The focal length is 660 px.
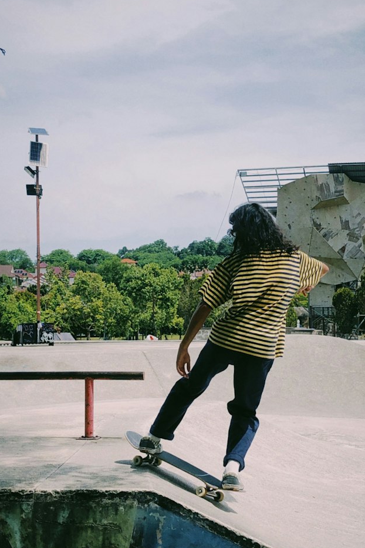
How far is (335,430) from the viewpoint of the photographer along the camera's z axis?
8989 mm

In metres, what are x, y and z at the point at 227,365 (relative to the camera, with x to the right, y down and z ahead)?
(0.25, 0.50, 3.61)

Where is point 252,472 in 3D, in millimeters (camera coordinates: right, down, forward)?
(576, 1629, 5414)

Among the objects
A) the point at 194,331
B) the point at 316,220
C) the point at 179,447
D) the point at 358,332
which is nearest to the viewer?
the point at 194,331

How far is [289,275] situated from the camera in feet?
12.3

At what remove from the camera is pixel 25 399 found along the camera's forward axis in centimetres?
1189

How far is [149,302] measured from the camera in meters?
58.3

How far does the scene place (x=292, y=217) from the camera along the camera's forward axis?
64.5m

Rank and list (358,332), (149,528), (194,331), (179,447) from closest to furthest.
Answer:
(149,528)
(194,331)
(179,447)
(358,332)

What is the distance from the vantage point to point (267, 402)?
1239 centimetres

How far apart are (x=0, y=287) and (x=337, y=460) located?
2304 inches

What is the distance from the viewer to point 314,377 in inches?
527

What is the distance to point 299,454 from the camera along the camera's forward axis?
6950 millimetres

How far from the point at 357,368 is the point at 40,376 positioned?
9.98 metres

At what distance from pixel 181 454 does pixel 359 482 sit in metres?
2.24

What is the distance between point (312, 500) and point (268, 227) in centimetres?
246

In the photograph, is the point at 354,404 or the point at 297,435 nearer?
the point at 297,435

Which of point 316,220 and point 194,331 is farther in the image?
point 316,220

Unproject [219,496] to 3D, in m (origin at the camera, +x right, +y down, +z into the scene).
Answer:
(0.21, 1.24, 3.70)

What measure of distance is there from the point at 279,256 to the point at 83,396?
897 centimetres

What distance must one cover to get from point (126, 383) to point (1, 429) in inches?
268

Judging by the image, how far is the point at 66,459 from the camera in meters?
4.06
